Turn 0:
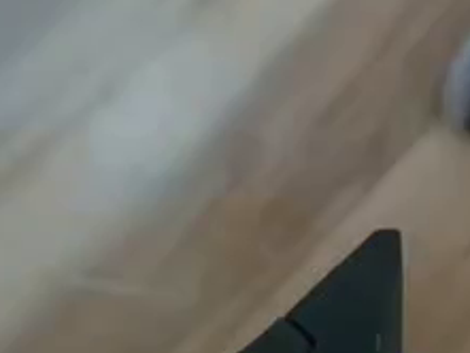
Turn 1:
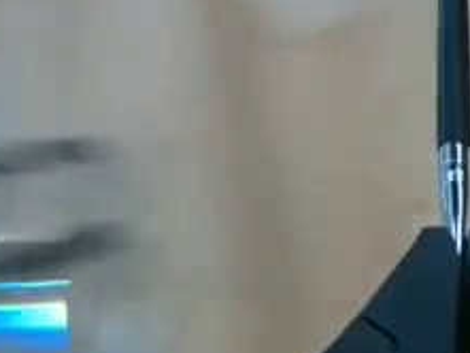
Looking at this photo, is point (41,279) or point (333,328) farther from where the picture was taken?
That's point (41,279).
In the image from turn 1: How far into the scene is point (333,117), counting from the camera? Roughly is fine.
Roughly 286 millimetres from the viewpoint.
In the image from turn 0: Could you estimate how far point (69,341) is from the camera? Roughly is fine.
The camera is 139 millimetres from point (69,341).
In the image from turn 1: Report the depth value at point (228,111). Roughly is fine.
Estimated at 322 millimetres.
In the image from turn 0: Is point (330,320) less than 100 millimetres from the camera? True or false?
True.
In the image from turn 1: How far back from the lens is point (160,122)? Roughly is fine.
About 344 millimetres from the camera.
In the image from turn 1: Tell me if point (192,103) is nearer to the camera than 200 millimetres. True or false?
False.
